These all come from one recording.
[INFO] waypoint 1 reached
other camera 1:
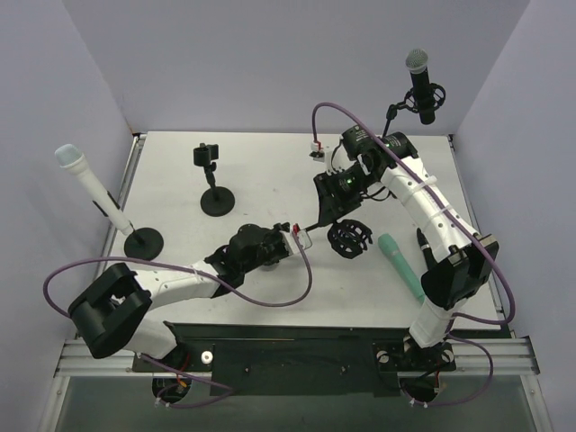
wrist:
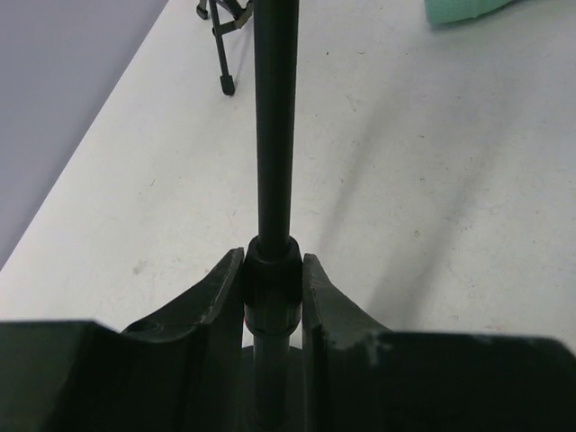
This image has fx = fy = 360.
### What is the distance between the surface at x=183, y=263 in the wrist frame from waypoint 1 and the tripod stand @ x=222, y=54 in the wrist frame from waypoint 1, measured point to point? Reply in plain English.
23.3 cm

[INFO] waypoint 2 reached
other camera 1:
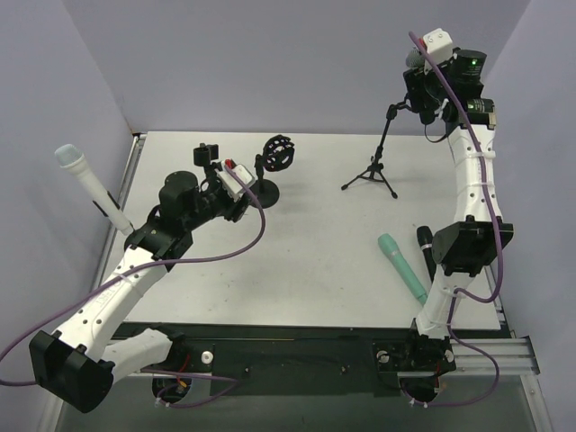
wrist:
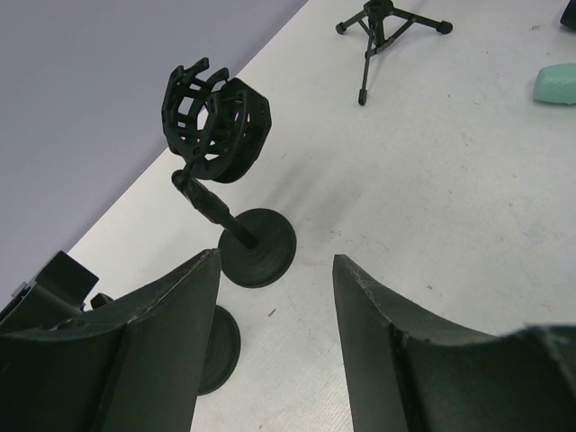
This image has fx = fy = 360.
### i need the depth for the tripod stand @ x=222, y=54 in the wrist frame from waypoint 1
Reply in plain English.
About 39.2 cm.

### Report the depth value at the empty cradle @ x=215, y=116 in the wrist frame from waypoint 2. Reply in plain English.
Looks like 27.8 cm.

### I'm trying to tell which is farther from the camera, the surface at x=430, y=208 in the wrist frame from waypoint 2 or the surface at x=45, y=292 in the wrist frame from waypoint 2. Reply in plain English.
The surface at x=430, y=208 in the wrist frame from waypoint 2, by depth.

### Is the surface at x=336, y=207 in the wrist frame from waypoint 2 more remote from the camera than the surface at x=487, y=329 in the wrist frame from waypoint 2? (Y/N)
Y

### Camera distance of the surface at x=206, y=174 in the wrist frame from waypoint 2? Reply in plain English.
28.7 cm or so.

